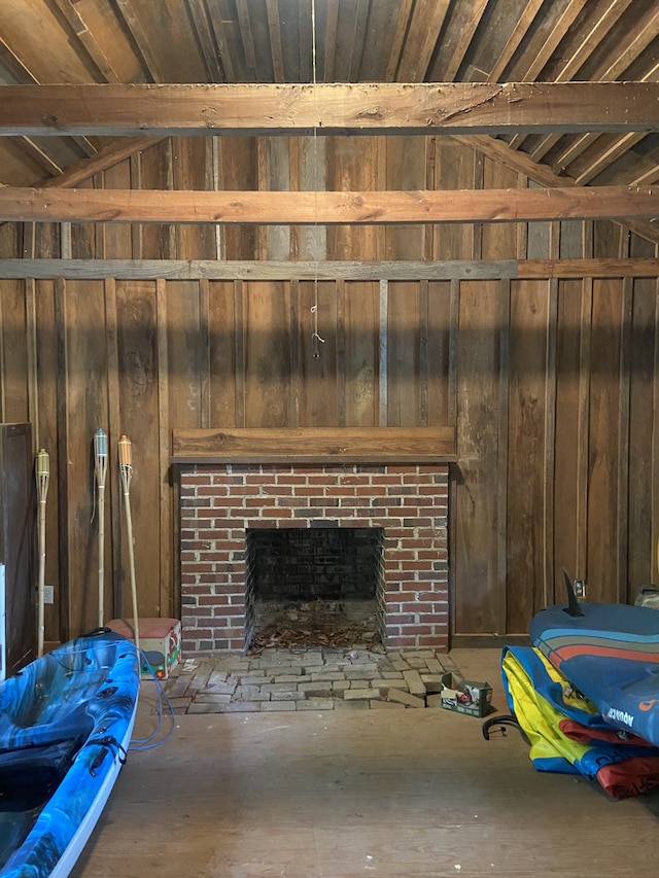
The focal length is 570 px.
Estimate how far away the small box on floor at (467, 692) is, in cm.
307.4
